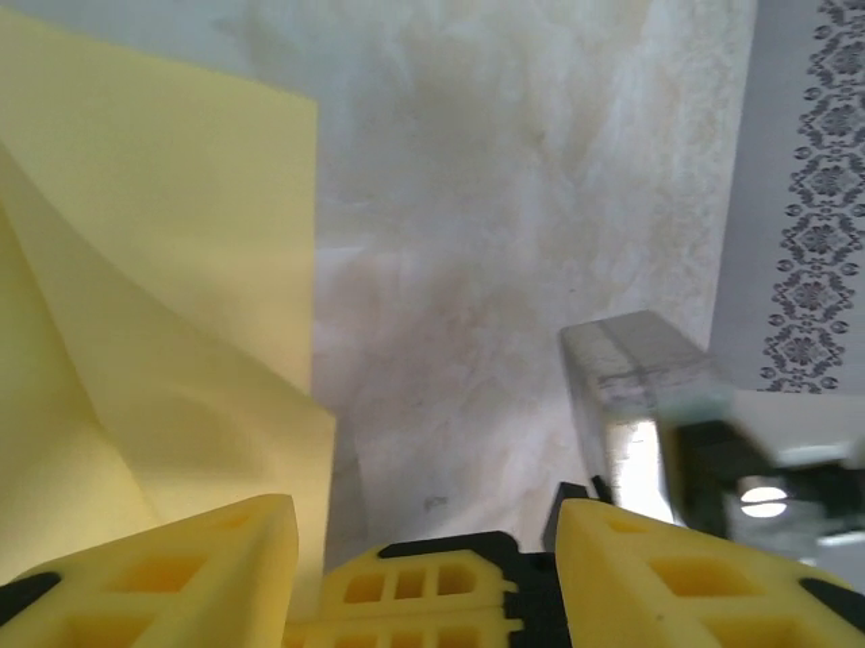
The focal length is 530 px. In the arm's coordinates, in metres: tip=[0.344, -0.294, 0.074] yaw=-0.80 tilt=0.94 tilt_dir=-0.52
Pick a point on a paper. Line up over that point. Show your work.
Paper: at (157, 178)
Going straight down, the gripper lands at: (234, 434)
Offset right in the picture: about -0.011 m
Offset up in the picture: about 0.060 m
Picture right, in the arm's axes = (cos(yaw), sin(yaw)) = (cos(-0.80), sin(-0.80)) = (0.697, -0.717)
Picture up, in the arm's axes = (-sin(yaw), cos(yaw)) = (0.717, 0.697)
Move = offset right * picture right + offset up * picture up = -0.011 * (0.697, -0.717) + 0.060 * (0.717, 0.697) = (0.035, 0.050) m
New position = tip + move = (0.344, -0.294) + (0.035, 0.050) = (0.379, -0.244) m
Length of the move = sqrt(0.035^2 + 0.050^2) = 0.061 m
Already lined up (within 0.02 m)? 0.061 >= 0.02, so no
